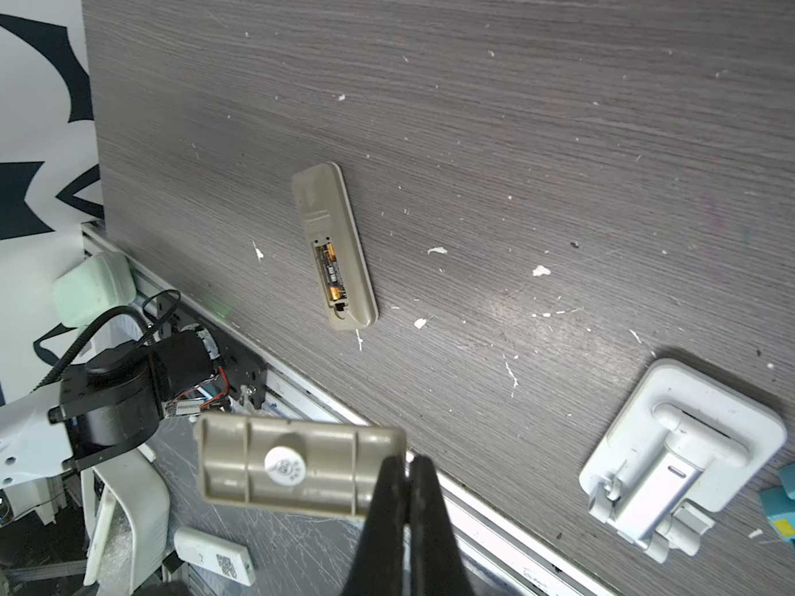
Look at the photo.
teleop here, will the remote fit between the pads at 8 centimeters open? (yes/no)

yes

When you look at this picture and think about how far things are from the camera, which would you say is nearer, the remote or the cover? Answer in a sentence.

Depth-wise, of the remote and the cover, the nearer is the cover.

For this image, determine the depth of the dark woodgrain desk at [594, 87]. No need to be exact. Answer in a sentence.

Measured from the camera, the dark woodgrain desk is 21 centimeters away.

